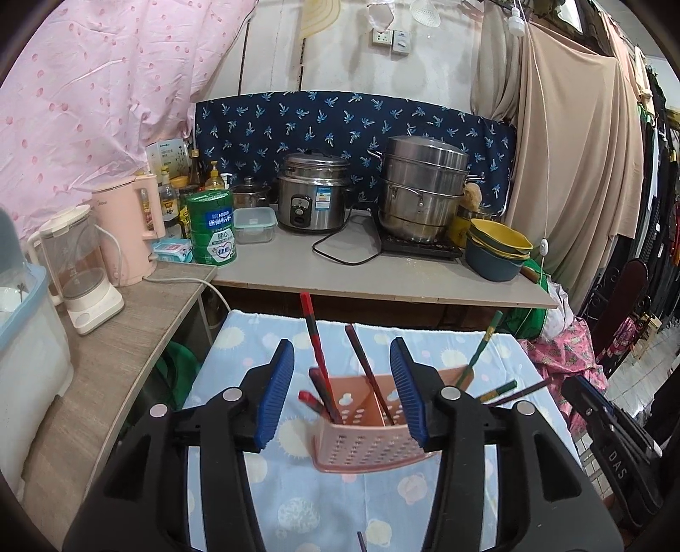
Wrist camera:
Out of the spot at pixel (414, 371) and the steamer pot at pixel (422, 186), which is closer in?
The spot at pixel (414, 371) is nearer.

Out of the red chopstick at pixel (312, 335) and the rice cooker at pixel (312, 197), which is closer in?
The red chopstick is nearer.

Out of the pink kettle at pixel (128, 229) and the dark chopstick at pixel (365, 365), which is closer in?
The dark chopstick is nearer.

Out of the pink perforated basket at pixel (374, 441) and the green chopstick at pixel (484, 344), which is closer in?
The pink perforated basket is nearer.

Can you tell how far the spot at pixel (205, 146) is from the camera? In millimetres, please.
I'd say 967 mm.

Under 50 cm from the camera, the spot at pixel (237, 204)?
no

